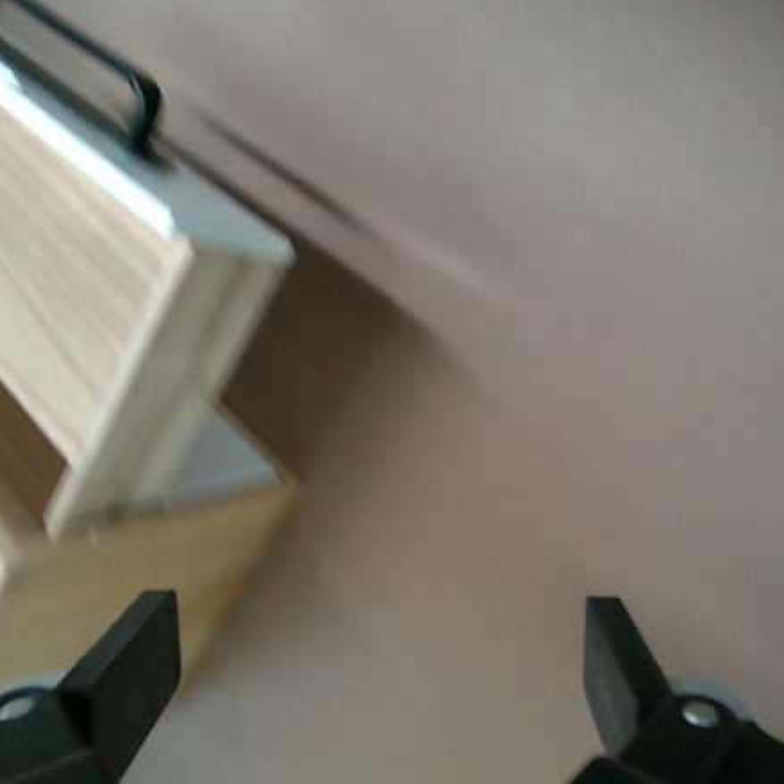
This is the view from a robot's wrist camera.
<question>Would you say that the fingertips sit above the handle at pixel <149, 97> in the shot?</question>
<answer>no</answer>
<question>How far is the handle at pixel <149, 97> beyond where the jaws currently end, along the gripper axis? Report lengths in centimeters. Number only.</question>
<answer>26.3</answer>
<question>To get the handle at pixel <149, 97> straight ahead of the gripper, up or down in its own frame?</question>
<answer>up</answer>
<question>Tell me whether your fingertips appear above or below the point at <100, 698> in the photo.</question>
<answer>above</answer>
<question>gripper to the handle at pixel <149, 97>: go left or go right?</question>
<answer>left</answer>
